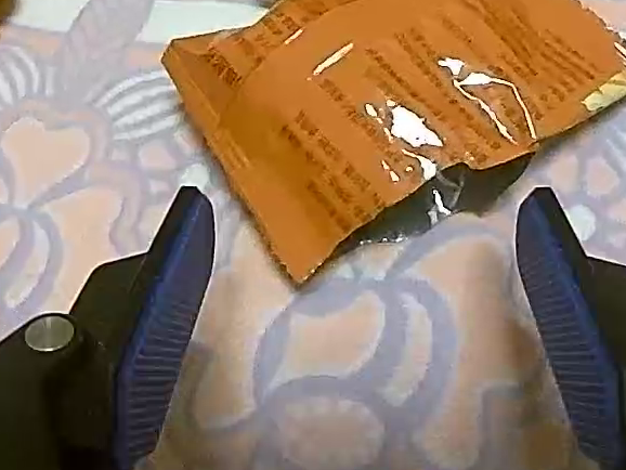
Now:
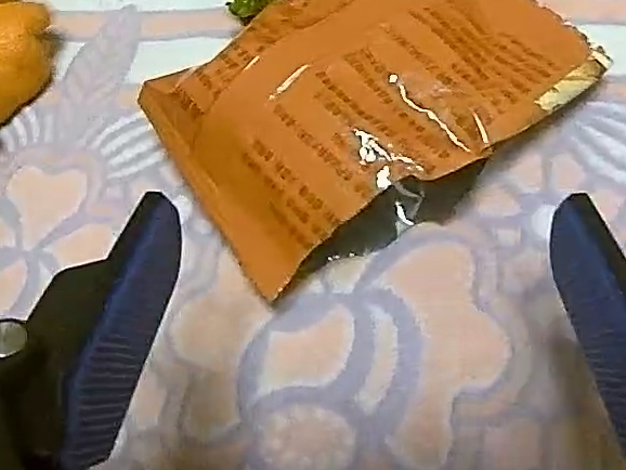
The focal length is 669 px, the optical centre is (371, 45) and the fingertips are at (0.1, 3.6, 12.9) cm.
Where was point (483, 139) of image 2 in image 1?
[531, 133]
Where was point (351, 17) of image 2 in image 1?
out of view
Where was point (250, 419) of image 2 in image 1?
[266, 409]
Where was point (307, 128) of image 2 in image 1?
[355, 105]
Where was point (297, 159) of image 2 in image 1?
[343, 137]
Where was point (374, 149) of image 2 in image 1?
[424, 133]
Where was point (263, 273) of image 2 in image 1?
[294, 254]
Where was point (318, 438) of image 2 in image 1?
[341, 430]
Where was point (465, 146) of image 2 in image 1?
[513, 139]
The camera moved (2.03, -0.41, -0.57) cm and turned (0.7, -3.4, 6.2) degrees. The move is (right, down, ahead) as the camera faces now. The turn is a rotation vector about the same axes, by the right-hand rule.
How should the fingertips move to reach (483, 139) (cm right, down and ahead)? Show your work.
Match in image 1: (531, 133)
Lens distortion: small
Corrected for the turn = (531, 133) rotated by (-0.7, 3.4, -6.2) degrees = (583, 123)
Parallax in x = 583 − 483 = 100 px
Pixels from centre = 583 − 371 = 212 px
Depth = (focal length × move right − pixels from centre × move ahead) / parallax = (669 × 2.03 − 212 × (-0.57)) / 100 = (1358.07 − (-120.84)) / 100 = 1478.91 / 100 = 14.8 cm
Right of the camera = (x − centre x) × depth / focal length = (483 − 371) × 14.8 / 669 = 2.5 cm
Down from the camera = (y − centre y) × depth / focal length = (139 − 45) × 14.8 / 669 = 2.1 cm
Offset = (right, down, depth) − fingertips = (2.5, 2.1, 14.8) − (0.1, 3.6, 12.9) = (2.4, -1.5, 1.9) cm
Between the fingers? no
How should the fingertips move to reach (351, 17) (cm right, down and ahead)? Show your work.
Match in image 1: out of view, so can't triangulate
Depth ≈ 16.3 cm
Right of the camera = (x − centre x) × depth / focal length = (351 − 371) × 16.3 / 669 = -0.5 cm
Down from the camera = (y − centre y) × depth / focal length = (17 − 45) × 16.3 / 669 = -0.7 cm
Offset = (right, down, depth) − fingertips = (-0.5, -0.7, 16.3) − (0.1, 3.6, 12.9) = (-0.6, -4.3, 3.4) cm
Between the fingers? no
